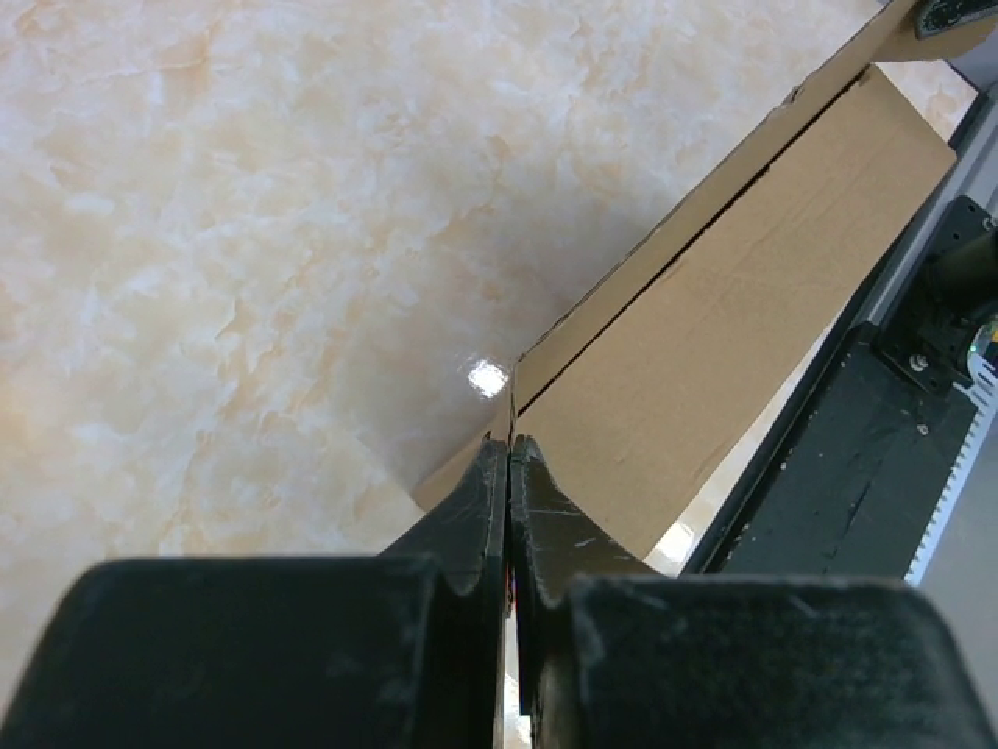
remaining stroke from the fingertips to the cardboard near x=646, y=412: 4.2 cm.
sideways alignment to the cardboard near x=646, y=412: Right 4.6 cm.
